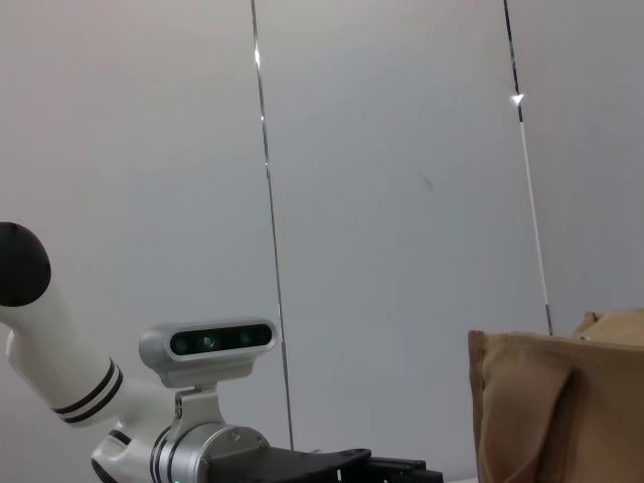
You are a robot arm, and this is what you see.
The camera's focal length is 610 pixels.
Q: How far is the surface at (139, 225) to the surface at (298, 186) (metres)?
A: Approx. 0.223 m
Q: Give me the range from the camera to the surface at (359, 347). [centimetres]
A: Approx. 86.0 cm
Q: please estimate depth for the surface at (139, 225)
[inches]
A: Approx. 32.2 in
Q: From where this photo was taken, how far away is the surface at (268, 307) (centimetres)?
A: Approx. 84.0 cm
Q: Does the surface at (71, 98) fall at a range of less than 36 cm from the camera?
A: No
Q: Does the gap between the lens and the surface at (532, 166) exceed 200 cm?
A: No
